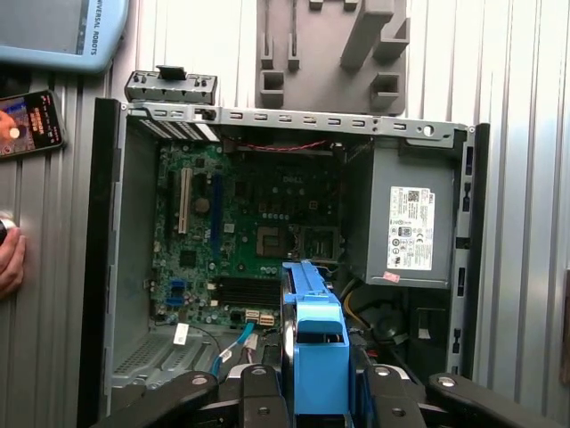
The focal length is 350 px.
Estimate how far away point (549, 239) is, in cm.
49.2
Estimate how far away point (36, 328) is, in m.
0.487
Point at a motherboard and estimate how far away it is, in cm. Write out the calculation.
Pixel: (240, 213)
Edges: (155, 230), (339, 244)
Apparent size = √((339 - 155)² + (244 - 230)²) = 185 px
True size ≈ 24.6 cm
Distance = focal length × true size / apparent size = 350 × 24.6 / 185 = 46.5 cm
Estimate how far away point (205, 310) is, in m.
0.474
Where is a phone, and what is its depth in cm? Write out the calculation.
Pixel: (32, 128)
Edges: (22, 94), (34, 152)
Apparent size = √((34 - 22)² + (152 - 94)²) = 59 px
True size ≈ 8.0 cm
Distance = focal length × true size / apparent size = 350 × 8.0 / 59 = 47.5 cm
